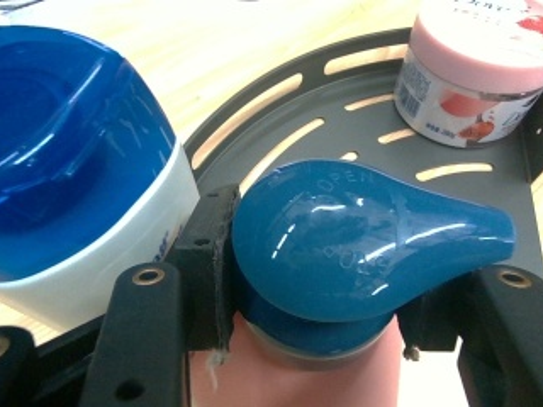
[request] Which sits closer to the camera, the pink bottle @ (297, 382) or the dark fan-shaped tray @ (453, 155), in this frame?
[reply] the pink bottle
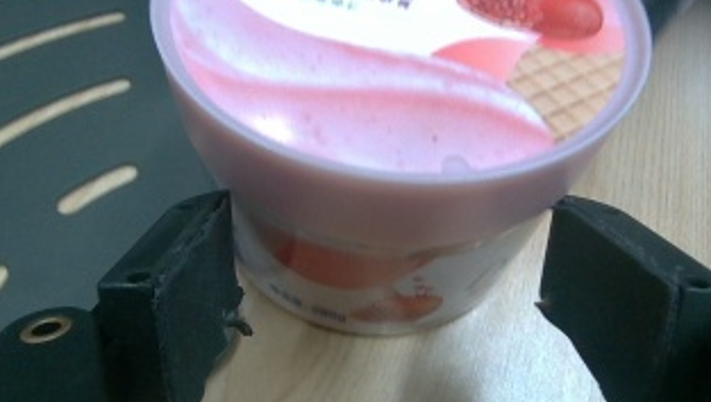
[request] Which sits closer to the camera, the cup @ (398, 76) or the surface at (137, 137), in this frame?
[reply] the cup @ (398, 76)
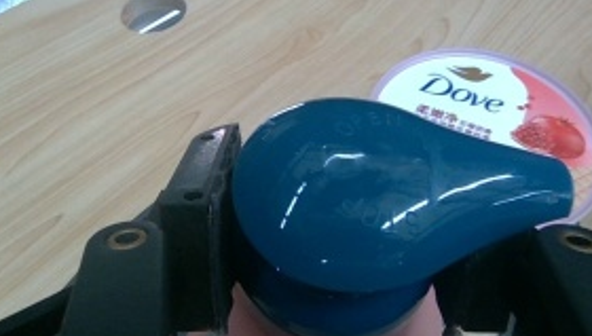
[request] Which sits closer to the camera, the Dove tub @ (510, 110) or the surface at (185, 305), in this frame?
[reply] the surface at (185, 305)
